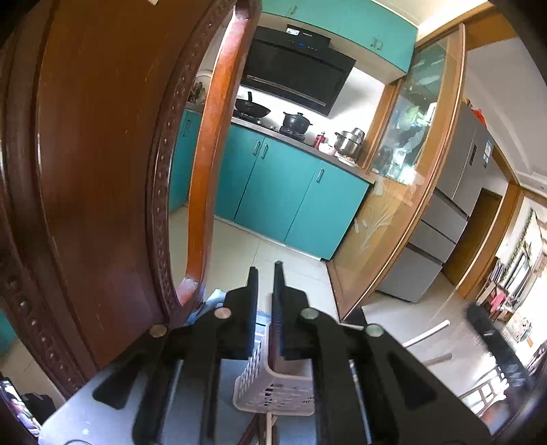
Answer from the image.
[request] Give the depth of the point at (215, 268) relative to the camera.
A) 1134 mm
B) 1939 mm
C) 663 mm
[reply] A
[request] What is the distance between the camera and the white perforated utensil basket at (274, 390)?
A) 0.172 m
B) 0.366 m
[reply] A
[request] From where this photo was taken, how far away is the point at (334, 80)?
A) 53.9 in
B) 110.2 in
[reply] A
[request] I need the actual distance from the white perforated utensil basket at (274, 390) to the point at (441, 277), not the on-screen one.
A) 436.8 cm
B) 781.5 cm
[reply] A
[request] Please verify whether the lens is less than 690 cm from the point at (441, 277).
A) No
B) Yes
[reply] B
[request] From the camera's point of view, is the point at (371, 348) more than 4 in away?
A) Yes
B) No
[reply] B
